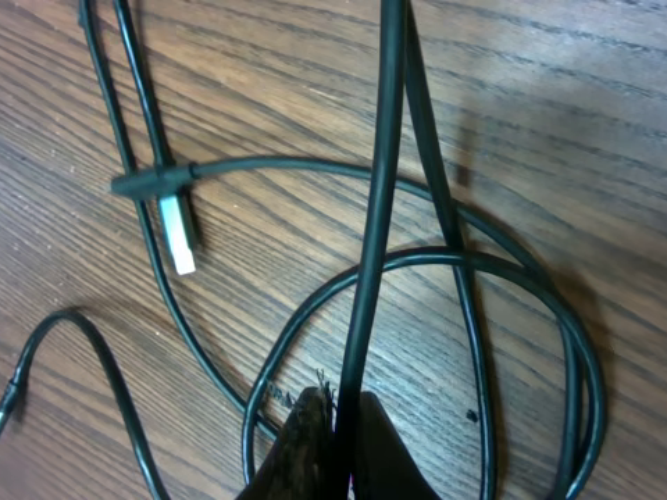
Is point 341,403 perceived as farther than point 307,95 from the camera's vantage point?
No

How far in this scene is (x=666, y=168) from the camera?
10.9 centimetres

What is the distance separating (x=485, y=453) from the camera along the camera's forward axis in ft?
0.465

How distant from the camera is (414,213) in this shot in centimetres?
13.9

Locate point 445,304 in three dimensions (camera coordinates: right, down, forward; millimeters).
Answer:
(35, 17, 141)

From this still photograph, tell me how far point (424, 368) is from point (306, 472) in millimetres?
94

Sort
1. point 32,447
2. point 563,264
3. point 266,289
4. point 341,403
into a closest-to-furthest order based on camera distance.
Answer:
point 341,403
point 563,264
point 266,289
point 32,447

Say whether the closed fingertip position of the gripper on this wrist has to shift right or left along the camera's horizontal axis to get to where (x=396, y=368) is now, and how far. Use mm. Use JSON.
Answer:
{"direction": "right", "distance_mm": 18}

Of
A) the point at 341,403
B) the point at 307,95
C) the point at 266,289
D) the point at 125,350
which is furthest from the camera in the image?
the point at 125,350

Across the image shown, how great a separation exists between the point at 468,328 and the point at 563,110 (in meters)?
0.067

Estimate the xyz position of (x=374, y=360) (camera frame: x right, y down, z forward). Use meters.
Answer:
(0.014, 0.038, 0.156)

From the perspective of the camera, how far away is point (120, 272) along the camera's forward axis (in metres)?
0.199

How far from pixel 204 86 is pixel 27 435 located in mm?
228

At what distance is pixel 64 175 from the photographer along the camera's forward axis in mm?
201

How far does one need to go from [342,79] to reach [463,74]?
3.7 cm

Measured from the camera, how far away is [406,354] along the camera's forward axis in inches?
5.91

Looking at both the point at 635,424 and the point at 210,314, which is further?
the point at 210,314

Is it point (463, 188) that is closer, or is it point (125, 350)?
point (463, 188)

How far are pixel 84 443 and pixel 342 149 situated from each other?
209mm

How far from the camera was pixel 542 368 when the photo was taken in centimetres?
13.2

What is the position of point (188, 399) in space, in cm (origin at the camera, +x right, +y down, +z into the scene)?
(-6.3, 6.5, 19.8)

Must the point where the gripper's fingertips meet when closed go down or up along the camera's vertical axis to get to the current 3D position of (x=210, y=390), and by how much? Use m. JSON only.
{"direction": "down", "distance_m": 0.025}

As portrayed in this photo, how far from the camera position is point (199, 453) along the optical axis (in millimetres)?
203

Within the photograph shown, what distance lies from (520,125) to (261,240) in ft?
0.307

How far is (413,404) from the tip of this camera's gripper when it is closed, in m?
0.065

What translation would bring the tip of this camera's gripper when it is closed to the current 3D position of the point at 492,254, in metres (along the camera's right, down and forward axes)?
(0.044, -0.033, 0.037)

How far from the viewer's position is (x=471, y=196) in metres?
0.131
